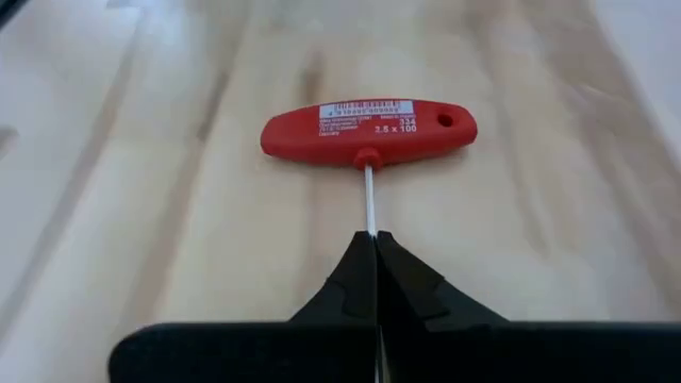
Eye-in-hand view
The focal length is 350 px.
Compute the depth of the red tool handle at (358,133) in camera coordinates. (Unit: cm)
In camera coordinates, the red tool handle at (358,133) has a depth of 11.0 centimeters.
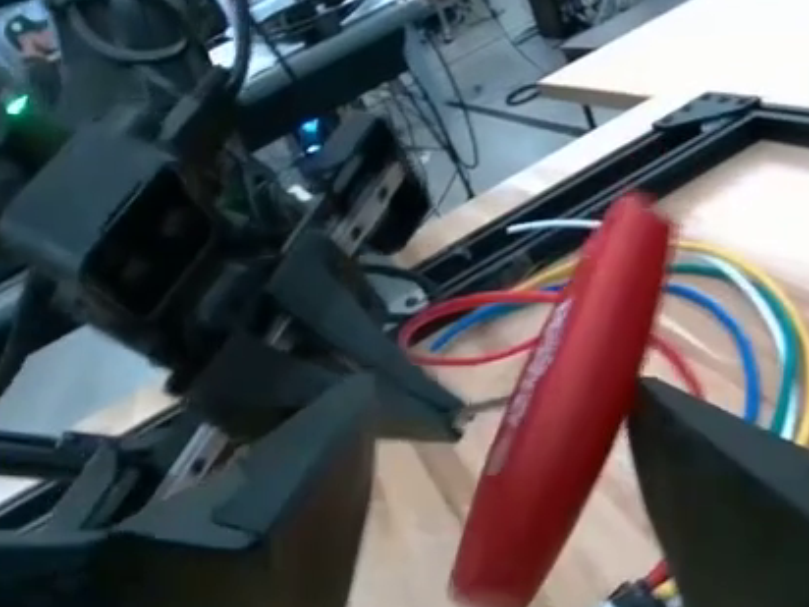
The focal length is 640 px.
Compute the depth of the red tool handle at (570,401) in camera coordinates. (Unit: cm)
In camera coordinates, the red tool handle at (570,401) has a depth of 9.5 centimeters.
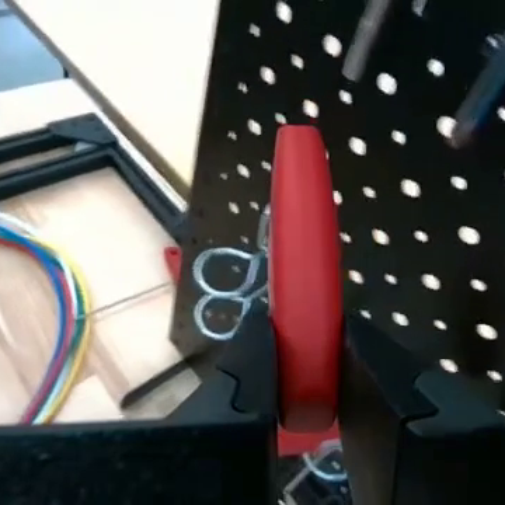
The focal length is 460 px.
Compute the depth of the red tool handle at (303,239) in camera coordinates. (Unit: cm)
In camera coordinates, the red tool handle at (303,239) has a depth of 9.8 centimeters.
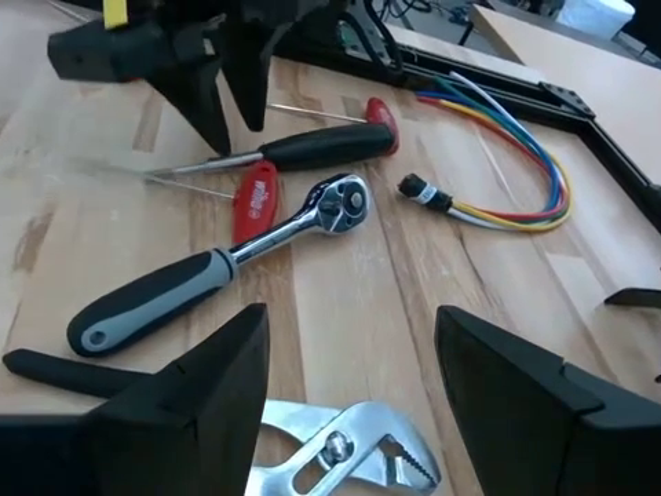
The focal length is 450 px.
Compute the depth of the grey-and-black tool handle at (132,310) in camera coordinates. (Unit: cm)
In camera coordinates, the grey-and-black tool handle at (132,310) has a depth of 19.7 centimeters.
